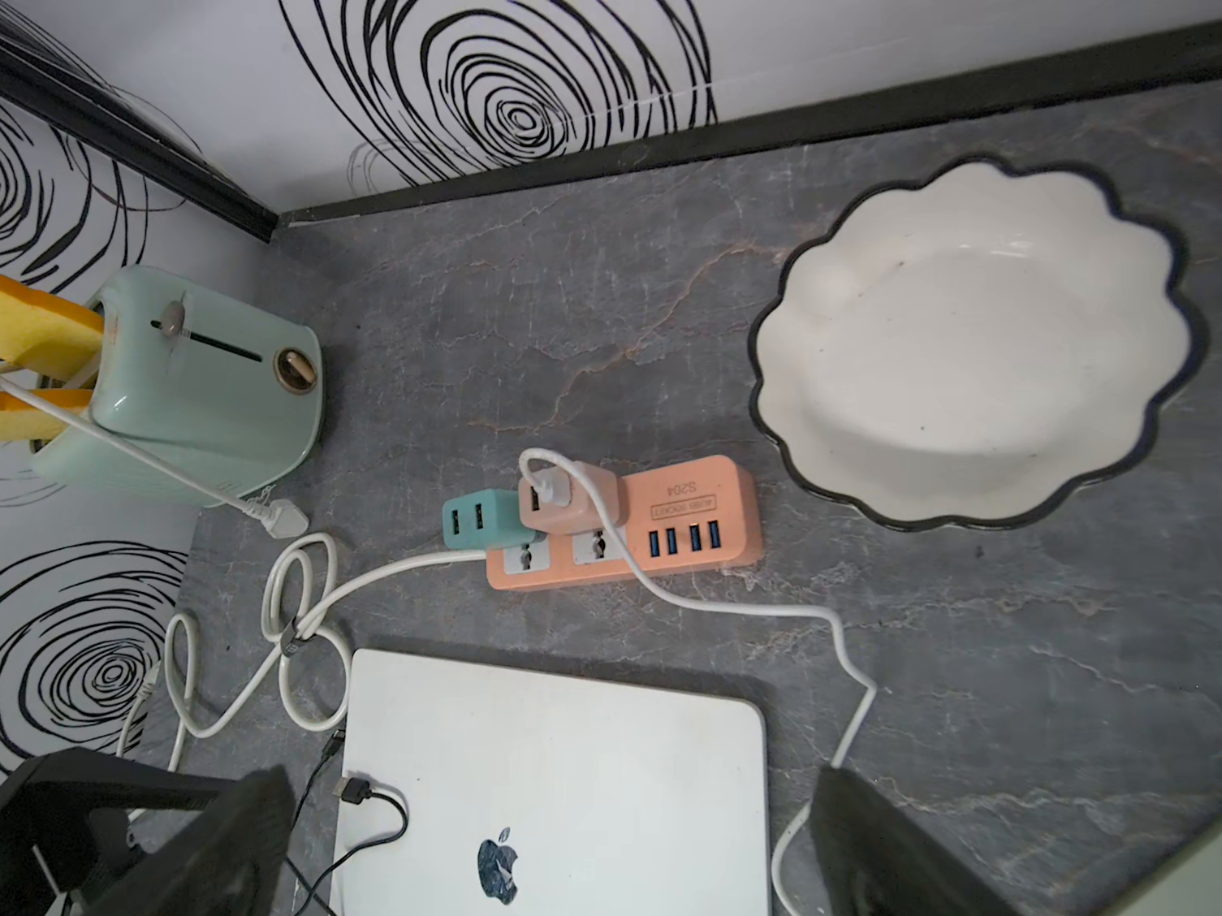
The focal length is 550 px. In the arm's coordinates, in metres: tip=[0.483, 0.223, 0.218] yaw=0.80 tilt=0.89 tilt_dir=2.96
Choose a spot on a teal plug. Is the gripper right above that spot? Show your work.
Teal plug: pixel (480, 522)
Going straight down, the gripper lands at: (796, 691)
Error right in the picture: about -0.135 m
Error up in the picture: about 0.077 m
Picture right, in the arm's axes = (cos(yaw), sin(yaw)) = (cos(0.80), sin(0.80)) = (0.697, 0.717)
Picture up, in the arm's axes = (-sin(yaw), cos(yaw)) = (-0.717, 0.697)
Move = error right * picture right + error up * picture up = -0.135 * (0.697, 0.717) + 0.077 * (-0.717, 0.697) = (-0.149, -0.043) m
New position = tip + move = (0.483, 0.223) + (-0.149, -0.043) = (0.334, 0.180) m
Distance to move = sqrt((-0.149)^2 + (-0.043)^2) = 0.155 m
Lined up (within 0.02 m)? 0.155 >= 0.02, so no
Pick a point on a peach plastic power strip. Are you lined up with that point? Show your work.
Peach plastic power strip: pixel (691, 505)
Going straight down, the gripper lands at: (796, 691)
Error right in the picture: about -0.036 m
Error up in the picture: about 0.083 m
Picture right, in the arm's axes = (cos(yaw), sin(yaw)) = (cos(0.80), sin(0.80)) = (0.697, 0.717)
Picture up, in the arm's axes = (-sin(yaw), cos(yaw)) = (-0.717, 0.697)
Move = error right * picture right + error up * picture up = -0.036 * (0.697, 0.717) + 0.083 * (-0.717, 0.697) = (-0.085, 0.032) m
New position = tip + move = (0.483, 0.223) + (-0.085, 0.032) = (0.398, 0.255) m
Distance to move = sqrt((-0.085)^2 + 0.032^2) = 0.091 m
Lined up (within 0.02 m)? 0.091 >= 0.02, so no
